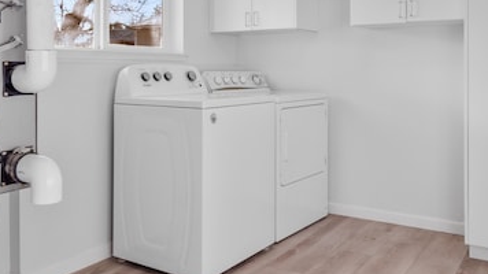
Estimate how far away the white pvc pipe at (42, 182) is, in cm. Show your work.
Opposite edges: (39, 153), (39, 205)
Actual size ≈ 16.9 cm
Apparent size = 205 − 153 = 52 px
Focal length ≈ 500 px
Distance = focal length × actual size / apparent size = 500 × 16.9 / 52 = 162.5 cm
